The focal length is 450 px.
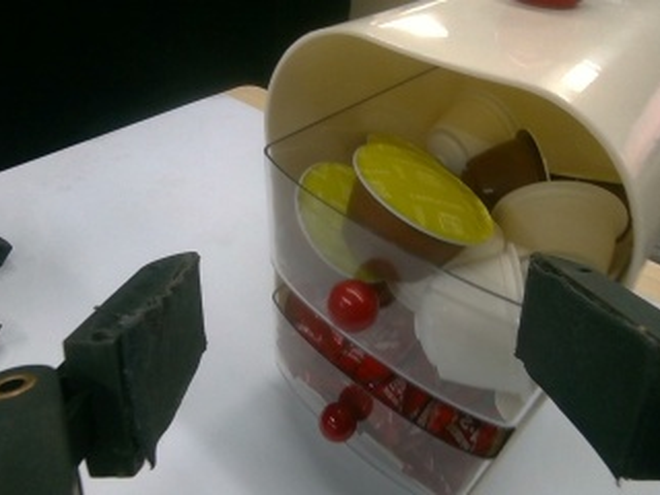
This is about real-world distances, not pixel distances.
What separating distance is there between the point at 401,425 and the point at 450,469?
0.027 m

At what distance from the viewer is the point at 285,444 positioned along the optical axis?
247 millimetres

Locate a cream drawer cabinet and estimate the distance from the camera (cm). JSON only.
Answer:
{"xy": [605, 79], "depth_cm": 11.0}

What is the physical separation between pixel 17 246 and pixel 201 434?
22.8 cm

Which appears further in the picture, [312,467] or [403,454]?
[312,467]

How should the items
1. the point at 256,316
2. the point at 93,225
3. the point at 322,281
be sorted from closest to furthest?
the point at 322,281, the point at 256,316, the point at 93,225

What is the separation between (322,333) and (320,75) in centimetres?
10.2

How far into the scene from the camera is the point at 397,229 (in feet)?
0.505

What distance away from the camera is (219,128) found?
1.651 feet

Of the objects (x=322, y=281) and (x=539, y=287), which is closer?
(x=539, y=287)

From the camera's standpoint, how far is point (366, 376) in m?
0.184

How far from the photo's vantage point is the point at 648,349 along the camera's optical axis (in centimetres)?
6.5

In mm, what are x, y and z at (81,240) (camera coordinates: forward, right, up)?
(358, -202, 6)

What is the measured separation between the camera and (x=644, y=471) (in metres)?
0.069

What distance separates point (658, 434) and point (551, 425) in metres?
0.228

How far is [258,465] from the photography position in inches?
9.36

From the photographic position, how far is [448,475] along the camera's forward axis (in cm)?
19.7

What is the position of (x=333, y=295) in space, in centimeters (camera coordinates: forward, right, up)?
(16.0, 0.1, -1.7)
